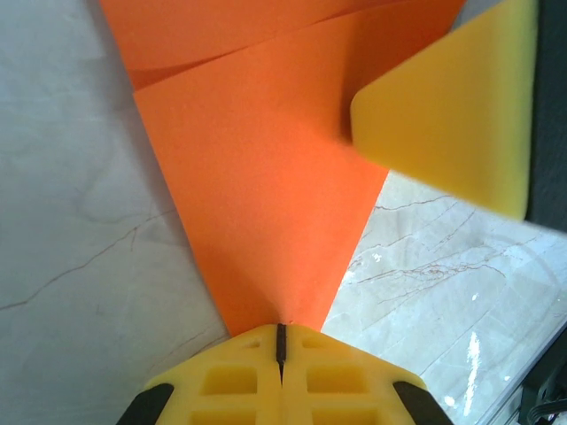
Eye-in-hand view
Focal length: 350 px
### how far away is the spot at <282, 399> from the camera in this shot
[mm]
Approx. 58 millimeters.

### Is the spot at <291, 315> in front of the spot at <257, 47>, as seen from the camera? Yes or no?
No.

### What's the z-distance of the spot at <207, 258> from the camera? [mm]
Approx. 74 millimeters.

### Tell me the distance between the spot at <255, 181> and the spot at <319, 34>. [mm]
Approx. 35 millimeters.

